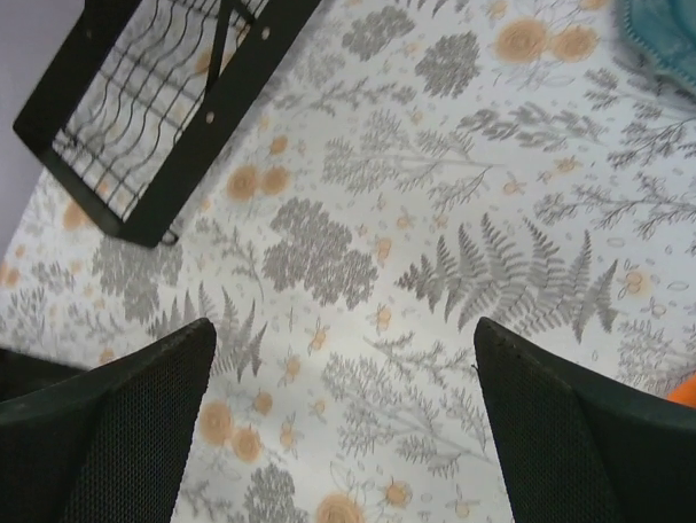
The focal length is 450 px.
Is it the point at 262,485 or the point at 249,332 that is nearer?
the point at 262,485

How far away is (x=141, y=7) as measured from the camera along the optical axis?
0.590m

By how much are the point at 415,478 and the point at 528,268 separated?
0.173 m

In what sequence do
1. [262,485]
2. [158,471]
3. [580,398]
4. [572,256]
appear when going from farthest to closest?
[262,485]
[572,256]
[158,471]
[580,398]

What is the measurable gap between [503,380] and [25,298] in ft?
2.202

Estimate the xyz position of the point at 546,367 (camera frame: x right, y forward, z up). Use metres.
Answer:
(0.044, 0.099, -0.023)

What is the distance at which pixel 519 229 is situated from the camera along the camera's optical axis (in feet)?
1.097

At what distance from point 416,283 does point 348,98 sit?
0.645ft

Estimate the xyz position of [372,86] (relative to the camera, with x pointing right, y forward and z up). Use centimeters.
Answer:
(2.3, 42.4, 16.4)

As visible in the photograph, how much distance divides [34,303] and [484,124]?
0.588 m

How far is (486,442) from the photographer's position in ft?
1.018

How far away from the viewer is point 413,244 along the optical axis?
36.9 cm

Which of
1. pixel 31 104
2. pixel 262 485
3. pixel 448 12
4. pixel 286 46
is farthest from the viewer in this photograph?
pixel 31 104

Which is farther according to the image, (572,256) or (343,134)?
(343,134)

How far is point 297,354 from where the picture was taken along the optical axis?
0.393 meters

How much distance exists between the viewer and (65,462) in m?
0.070

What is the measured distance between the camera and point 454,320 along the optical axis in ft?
1.115

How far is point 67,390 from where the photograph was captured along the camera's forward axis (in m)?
0.087

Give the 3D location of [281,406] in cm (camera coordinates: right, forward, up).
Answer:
(-5.8, 38.7, -12.6)

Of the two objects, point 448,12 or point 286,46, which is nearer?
point 448,12

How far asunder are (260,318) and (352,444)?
141 mm

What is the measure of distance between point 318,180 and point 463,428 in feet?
0.817

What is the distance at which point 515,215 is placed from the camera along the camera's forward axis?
33.8 centimetres
